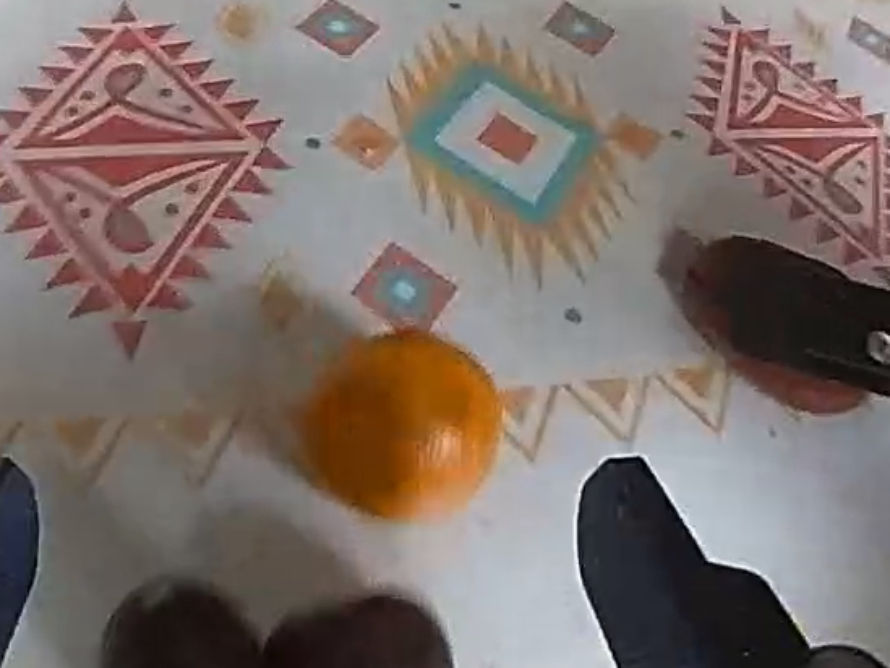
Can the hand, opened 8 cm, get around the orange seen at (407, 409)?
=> Yes
